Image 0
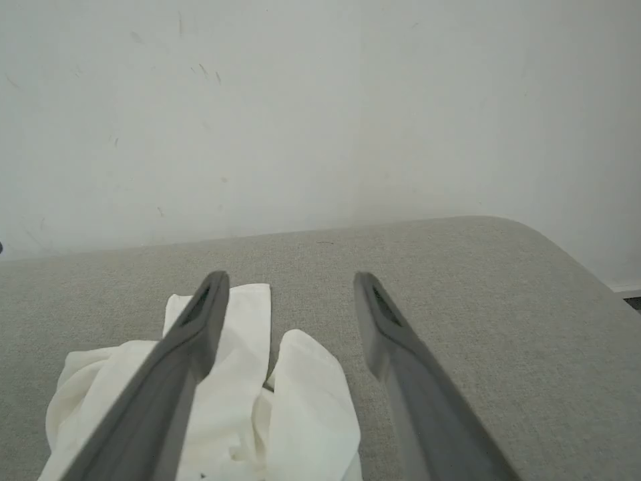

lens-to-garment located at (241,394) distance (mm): 203
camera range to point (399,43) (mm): 446
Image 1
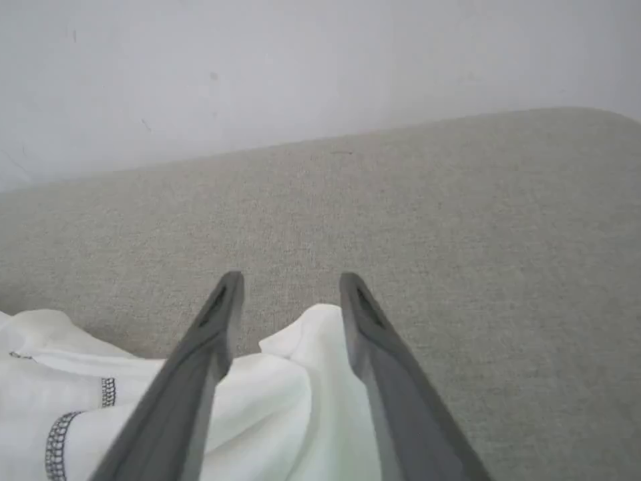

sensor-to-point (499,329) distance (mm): 179
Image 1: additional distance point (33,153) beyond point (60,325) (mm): 311
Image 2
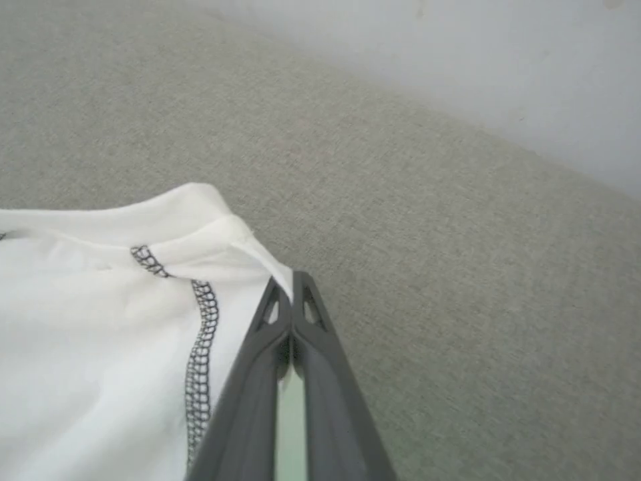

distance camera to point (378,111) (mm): 252
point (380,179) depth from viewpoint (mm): 216
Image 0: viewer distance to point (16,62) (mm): 408
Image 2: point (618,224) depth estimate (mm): 221
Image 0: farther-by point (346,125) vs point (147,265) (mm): 100
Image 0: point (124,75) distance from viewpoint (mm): 432
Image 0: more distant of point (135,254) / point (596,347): point (135,254)
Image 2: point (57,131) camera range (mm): 215
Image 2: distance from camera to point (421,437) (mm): 151
